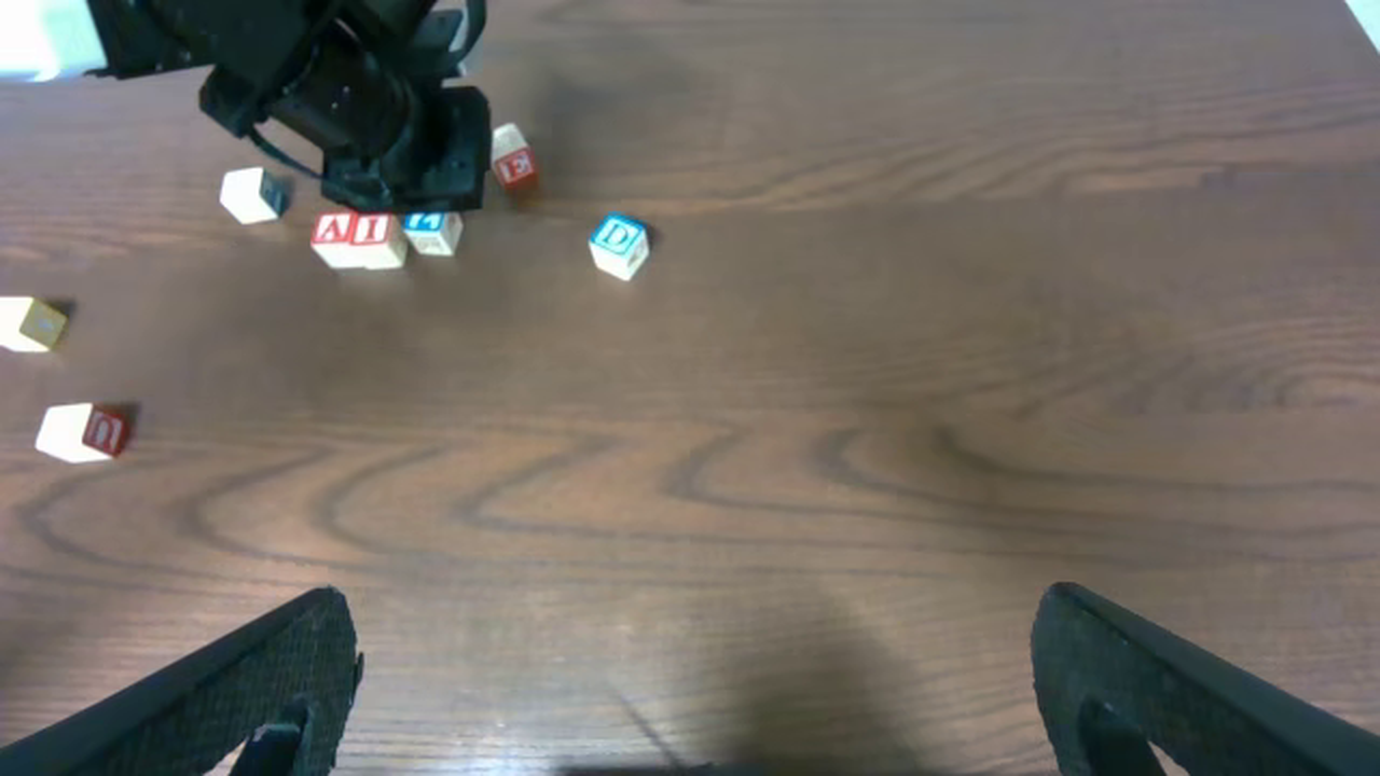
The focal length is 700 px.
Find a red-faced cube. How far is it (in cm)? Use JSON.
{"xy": [83, 434], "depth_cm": 46.1}
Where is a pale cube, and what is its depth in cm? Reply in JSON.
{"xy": [251, 190], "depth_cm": 54.2}
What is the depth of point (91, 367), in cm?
51.8
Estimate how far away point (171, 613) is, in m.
0.437
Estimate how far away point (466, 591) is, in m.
0.428
